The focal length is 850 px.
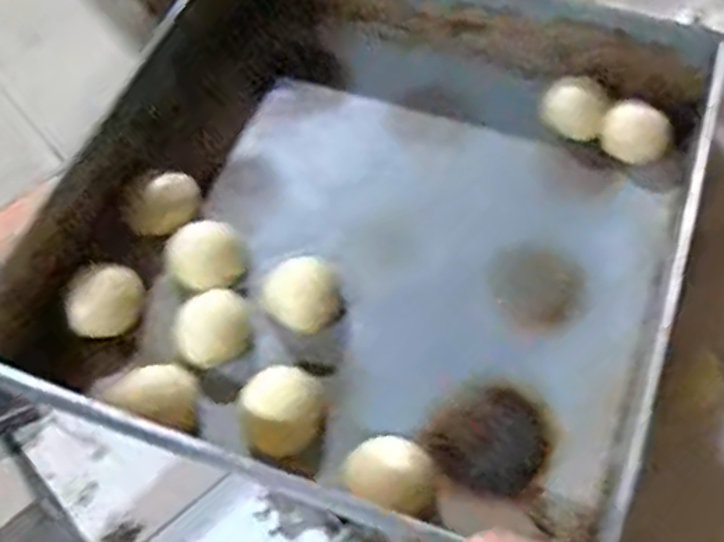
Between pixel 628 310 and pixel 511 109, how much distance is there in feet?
0.750

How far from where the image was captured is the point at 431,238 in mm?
627

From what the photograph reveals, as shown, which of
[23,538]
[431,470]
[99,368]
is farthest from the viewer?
[23,538]

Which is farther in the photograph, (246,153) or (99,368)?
(246,153)

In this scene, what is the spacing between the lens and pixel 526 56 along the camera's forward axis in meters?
0.709

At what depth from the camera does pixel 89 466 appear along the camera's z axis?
5.124ft

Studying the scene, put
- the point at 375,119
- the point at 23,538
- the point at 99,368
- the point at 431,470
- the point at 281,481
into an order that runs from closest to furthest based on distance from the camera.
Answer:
the point at 281,481
the point at 431,470
the point at 99,368
the point at 375,119
the point at 23,538

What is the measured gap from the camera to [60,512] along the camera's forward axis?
150.2 cm

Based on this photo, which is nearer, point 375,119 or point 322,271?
point 322,271

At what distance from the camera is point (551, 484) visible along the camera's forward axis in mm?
531

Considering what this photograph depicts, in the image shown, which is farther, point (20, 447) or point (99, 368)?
point (20, 447)

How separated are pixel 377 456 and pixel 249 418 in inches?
3.46

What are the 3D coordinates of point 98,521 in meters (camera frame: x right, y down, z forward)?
(-0.457, 0.435, 1.497)

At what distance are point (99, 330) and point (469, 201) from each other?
0.932 feet

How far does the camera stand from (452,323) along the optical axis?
599 millimetres

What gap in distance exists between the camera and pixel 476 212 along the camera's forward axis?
63.2 centimetres

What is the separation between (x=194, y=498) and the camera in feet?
4.916

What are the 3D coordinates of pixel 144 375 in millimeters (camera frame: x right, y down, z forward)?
(-143, 69, 564)

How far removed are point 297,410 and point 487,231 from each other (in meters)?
0.193

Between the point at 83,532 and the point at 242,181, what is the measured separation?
1033 mm

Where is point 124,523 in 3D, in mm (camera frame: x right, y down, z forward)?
(-409, 436, 1490)

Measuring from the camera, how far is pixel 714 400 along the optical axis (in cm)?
54.2
